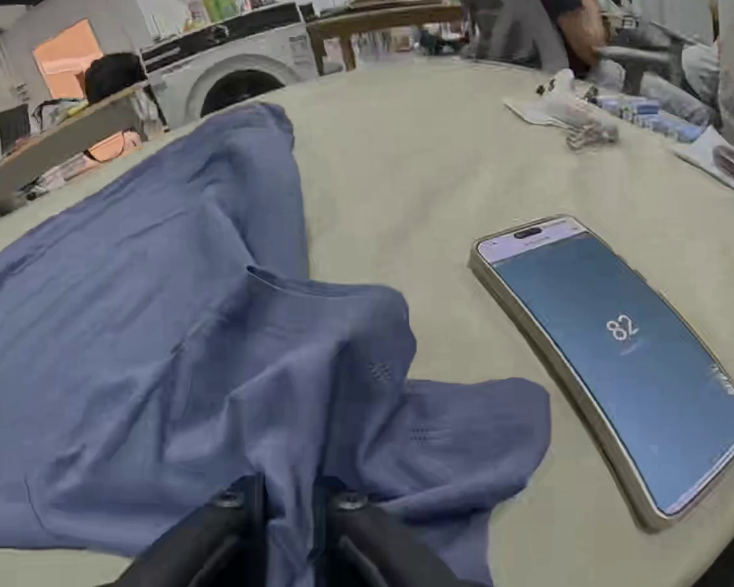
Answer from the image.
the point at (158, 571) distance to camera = 5.1 cm.
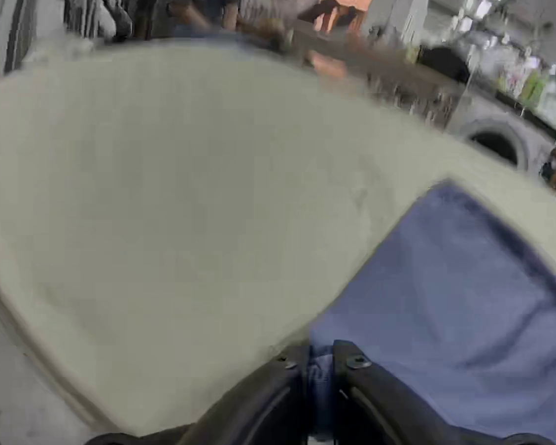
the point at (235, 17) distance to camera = 130.3 cm.
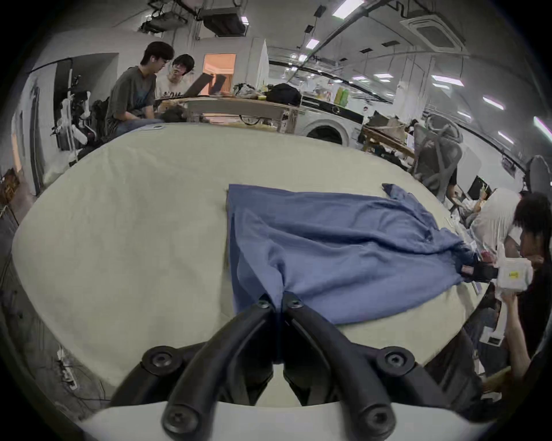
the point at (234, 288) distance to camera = 16.3 cm.
